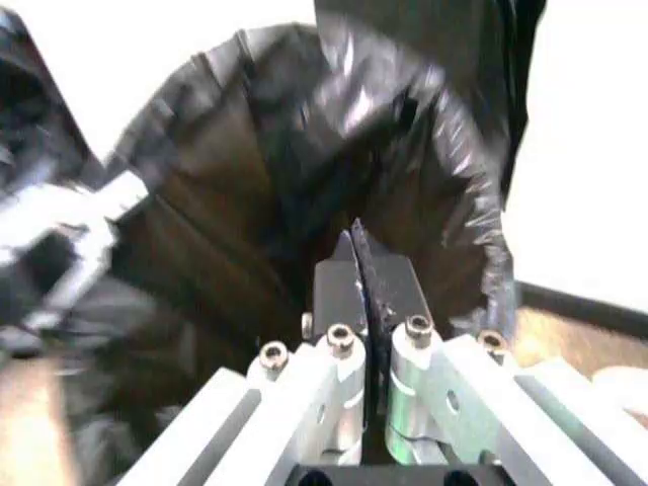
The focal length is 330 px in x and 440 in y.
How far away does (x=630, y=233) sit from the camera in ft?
1.606

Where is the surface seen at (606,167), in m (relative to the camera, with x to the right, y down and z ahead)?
(0.396, -0.083, 0.445)

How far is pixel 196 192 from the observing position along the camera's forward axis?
0.797ft

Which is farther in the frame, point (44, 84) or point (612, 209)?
point (44, 84)

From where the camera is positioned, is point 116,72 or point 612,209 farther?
point 116,72

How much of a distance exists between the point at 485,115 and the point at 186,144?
0.341m

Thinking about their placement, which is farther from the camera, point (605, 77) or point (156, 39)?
point (156, 39)

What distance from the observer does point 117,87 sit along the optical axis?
0.650m

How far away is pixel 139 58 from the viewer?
59.1 cm

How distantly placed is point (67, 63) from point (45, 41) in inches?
1.68

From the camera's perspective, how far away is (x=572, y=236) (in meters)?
0.524

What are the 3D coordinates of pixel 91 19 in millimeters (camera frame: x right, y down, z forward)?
(-398, -301, 574)

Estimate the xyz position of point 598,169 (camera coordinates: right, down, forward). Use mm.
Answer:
(390, -82, 450)

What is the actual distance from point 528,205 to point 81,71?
0.847m

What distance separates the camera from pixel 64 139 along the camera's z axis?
76.8cm

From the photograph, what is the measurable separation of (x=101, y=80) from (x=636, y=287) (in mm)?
1013

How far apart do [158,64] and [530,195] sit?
0.648 meters

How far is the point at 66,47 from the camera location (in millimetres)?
631

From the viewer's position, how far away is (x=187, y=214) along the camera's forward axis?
24.1 cm

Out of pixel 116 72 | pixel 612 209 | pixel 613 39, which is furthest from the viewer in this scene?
pixel 116 72

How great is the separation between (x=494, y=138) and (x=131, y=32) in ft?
1.938

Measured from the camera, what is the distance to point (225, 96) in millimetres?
243

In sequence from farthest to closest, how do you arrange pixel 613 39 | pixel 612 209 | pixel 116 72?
pixel 116 72 > pixel 612 209 > pixel 613 39
